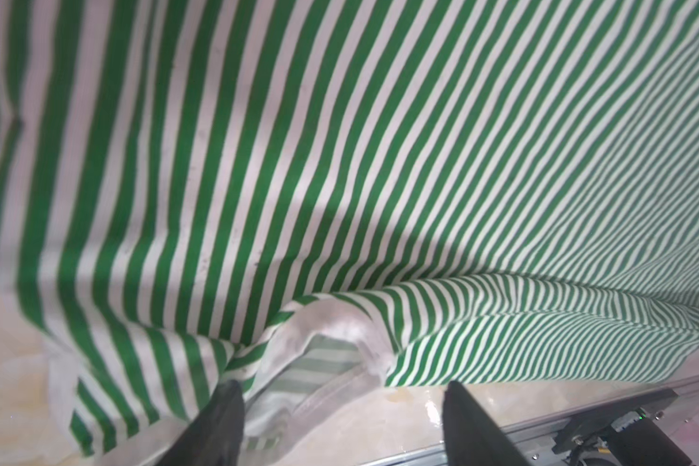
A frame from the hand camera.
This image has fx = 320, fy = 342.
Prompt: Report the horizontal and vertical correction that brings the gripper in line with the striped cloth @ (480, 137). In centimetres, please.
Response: 6.1cm to the right and 5.5cm up, roughly.

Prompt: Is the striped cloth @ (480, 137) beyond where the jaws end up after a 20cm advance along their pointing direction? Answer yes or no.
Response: no

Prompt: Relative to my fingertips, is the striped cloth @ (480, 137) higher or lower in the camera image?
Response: The striped cloth @ (480, 137) is higher in the camera image.

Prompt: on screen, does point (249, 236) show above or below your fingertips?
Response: Point (249, 236) appears above the fingertips in the camera image.

